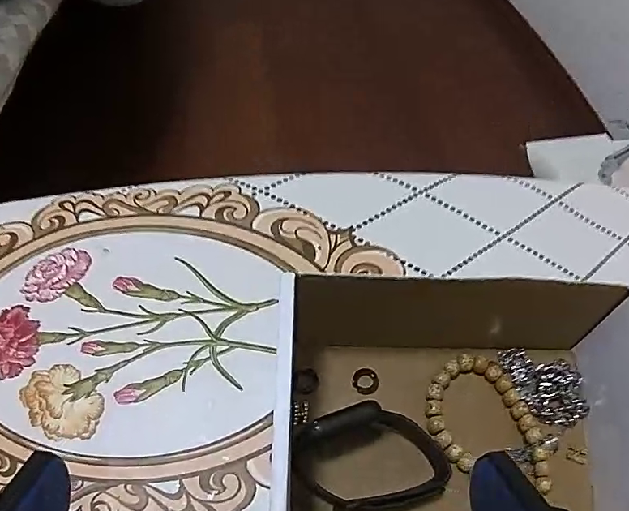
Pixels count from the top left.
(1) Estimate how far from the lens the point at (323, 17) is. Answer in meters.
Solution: 1.27 m
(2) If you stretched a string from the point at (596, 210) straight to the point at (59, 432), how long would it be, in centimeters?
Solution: 39 cm
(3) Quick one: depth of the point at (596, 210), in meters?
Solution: 0.33 m
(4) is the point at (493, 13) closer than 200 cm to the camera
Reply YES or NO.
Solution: YES
